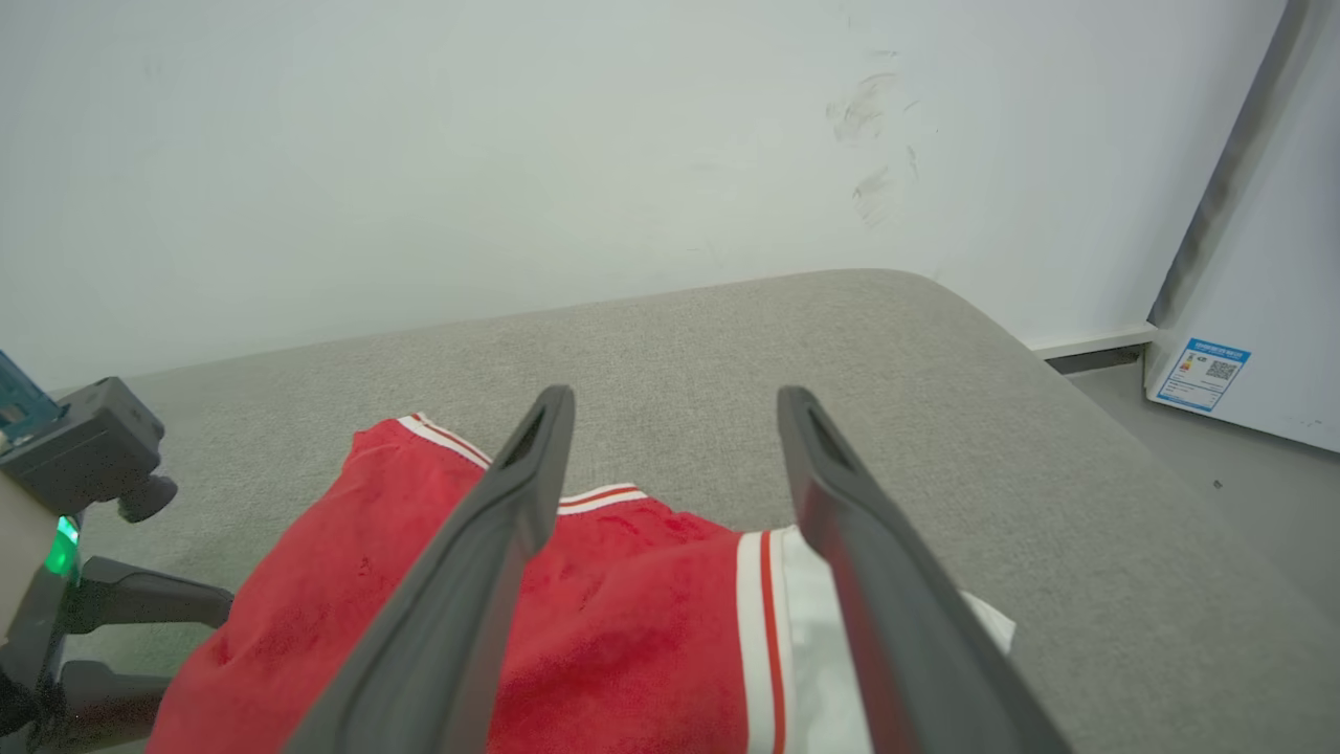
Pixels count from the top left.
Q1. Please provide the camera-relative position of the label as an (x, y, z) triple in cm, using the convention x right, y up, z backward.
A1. [80.2, 0.3, -72.2]

